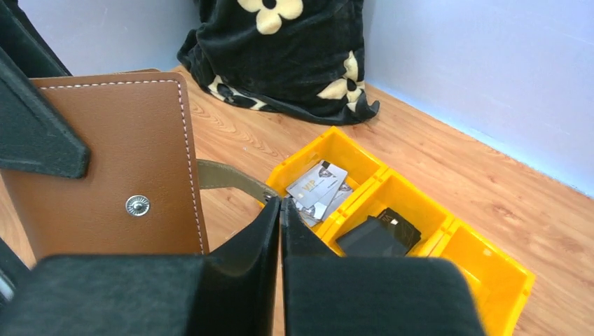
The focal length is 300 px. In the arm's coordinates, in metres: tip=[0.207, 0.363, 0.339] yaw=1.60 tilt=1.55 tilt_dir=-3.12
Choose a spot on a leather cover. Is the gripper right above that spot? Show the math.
Leather cover: pixel (125, 110)
Going straight down, the gripper lands at: (270, 332)
Offset right in the picture: about -0.063 m
Offset up in the picture: about 0.010 m
Picture right, in the arm's axes = (cos(yaw), sin(yaw)) = (cos(1.60), sin(1.60)) = (-0.029, 1.000)
Picture up, in the arm's axes = (-sin(yaw), cos(yaw)) = (-1.000, -0.029)
Move = offset right * picture right + offset up * picture up = -0.063 * (-0.029, 1.000) + 0.010 * (-1.000, -0.029) = (-0.008, -0.063) m
New position = tip + move = (0.207, 0.363) + (-0.008, -0.063) = (0.199, 0.300) m
Distance to move = sqrt((-0.008)^2 + (-0.063)^2) = 0.064 m
Lined up (within 0.02 m)? 0.064 >= 0.02, so no
